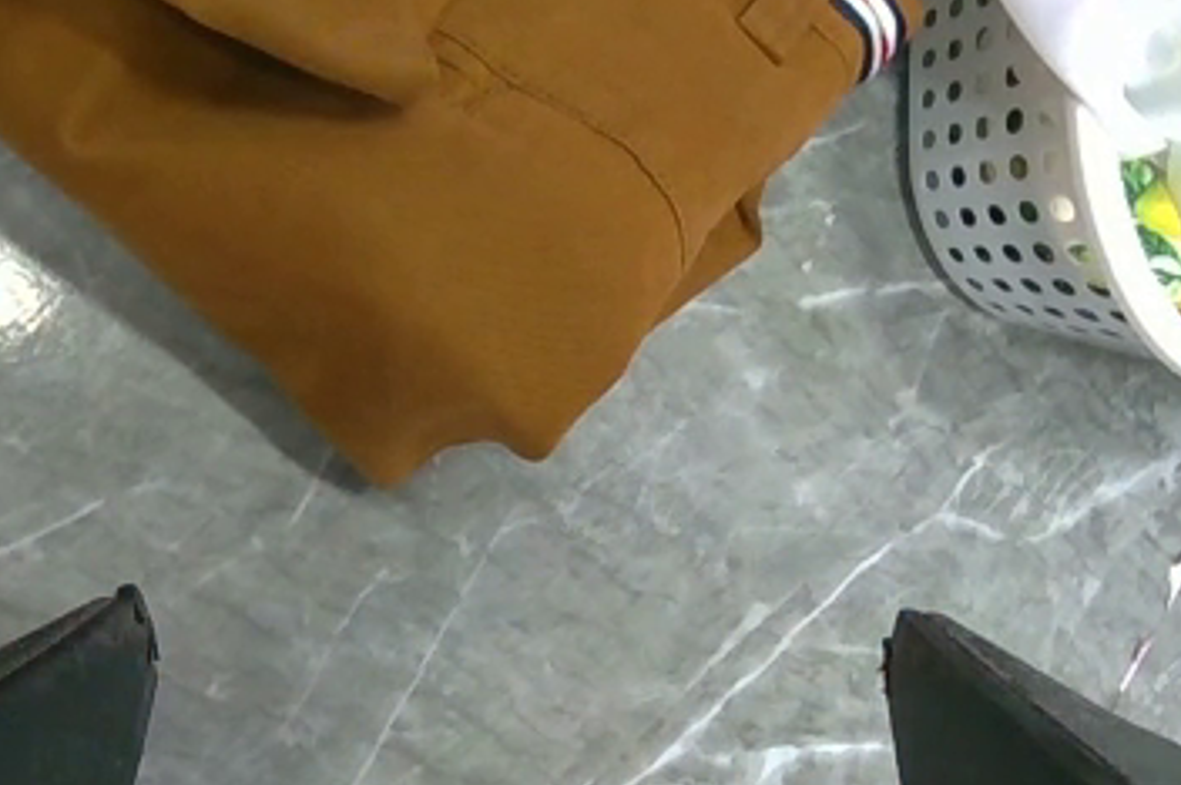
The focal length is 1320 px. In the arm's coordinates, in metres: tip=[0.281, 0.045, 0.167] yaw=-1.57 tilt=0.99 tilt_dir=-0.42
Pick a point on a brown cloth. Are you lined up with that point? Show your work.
Brown cloth: pixel (340, 35)
Spot straight below the gripper: (157, 546)
Error right in the image ≈ 0.005 m
Error up in the image ≈ 0.087 m
Image right, in the arm's axes = (cos(yaw), sin(yaw)) = (cos(-1.57), sin(-1.57)) = (0.001, -1.000)
Image up, in the arm's axes = (-sin(yaw), cos(yaw)) = (1.000, 0.001)
Move = error right · image right + error up · image up = 0.005 · (0.001, -1.000) + 0.087 · (1.000, 0.001) = (0.087, -0.005) m
New position = tip + move = (0.281, 0.045) + (0.087, -0.005) = (0.368, 0.040) m
Length of the move = √(0.087² + (-0.005)²) = 0.087 m
Lined up (within 0.02 m)? 0.087 ≥ 0.02, so no
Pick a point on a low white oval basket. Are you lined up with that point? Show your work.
Low white oval basket: pixel (1011, 202)
Spot straight below the gripper: (157, 546)
Error right in the image ≈ 0.201 m
Error up in the image ≈ 0.087 m
Image right, in the arm's axes = (cos(yaw), sin(yaw)) = (cos(-1.57), sin(-1.57)) = (0.001, -1.000)
Image up, in the arm's axes = (-sin(yaw), cos(yaw)) = (1.000, 0.001)
Move = error right · image right + error up · image up = 0.201 · (0.001, -1.000) + 0.087 · (1.000, 0.001) = (0.087, -0.201) m
New position = tip + move = (0.281, 0.045) + (0.087, -0.201) = (0.368, -0.156) m
Length of the move = √(0.087² + (-0.201)²) = 0.219 m
Lined up (within 0.02 m)? 0.219 ≥ 0.02, so no
